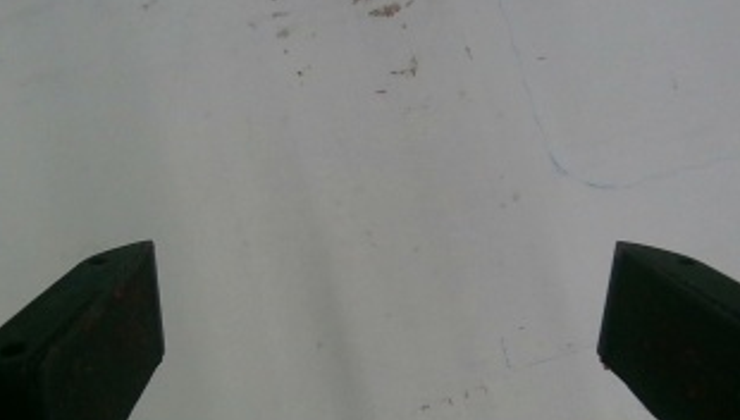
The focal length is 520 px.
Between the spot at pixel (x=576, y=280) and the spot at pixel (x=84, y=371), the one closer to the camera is the spot at pixel (x=84, y=371).
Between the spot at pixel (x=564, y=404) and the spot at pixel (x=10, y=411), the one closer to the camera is the spot at pixel (x=10, y=411).
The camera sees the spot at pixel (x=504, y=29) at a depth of 28.2 cm.
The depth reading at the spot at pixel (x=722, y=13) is 30.5 cm.
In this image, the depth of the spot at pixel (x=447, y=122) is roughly 26.8 cm.
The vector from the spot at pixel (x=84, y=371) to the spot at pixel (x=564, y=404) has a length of 23.8 cm.
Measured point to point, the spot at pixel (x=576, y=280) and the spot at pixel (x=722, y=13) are 17.5 cm apart.
